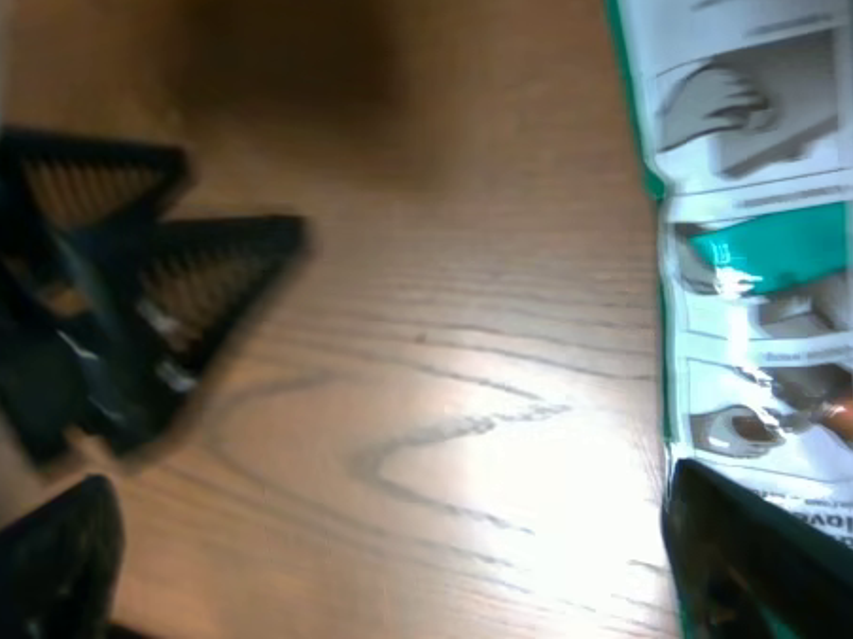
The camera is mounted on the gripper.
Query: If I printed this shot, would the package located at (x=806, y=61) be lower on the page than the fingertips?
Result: no
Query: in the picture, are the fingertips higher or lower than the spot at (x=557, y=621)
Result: higher
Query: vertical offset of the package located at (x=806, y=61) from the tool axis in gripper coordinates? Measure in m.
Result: 0.061 up
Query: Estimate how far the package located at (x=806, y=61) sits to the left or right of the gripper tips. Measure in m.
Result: 0.116 right
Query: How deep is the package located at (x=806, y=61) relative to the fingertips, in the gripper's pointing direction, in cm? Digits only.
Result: 10.7
